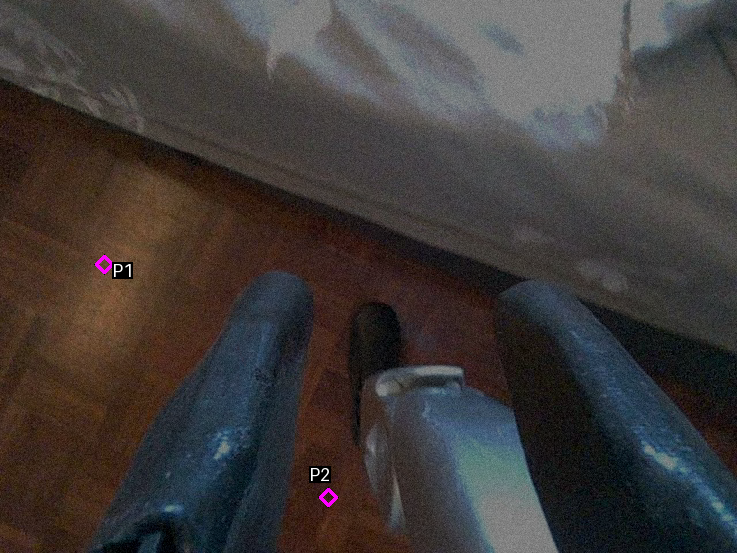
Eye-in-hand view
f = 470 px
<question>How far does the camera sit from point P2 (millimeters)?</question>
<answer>662 millimeters</answer>
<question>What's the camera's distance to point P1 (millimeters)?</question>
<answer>664 millimeters</answer>
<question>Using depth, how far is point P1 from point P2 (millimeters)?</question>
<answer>464 millimeters</answer>
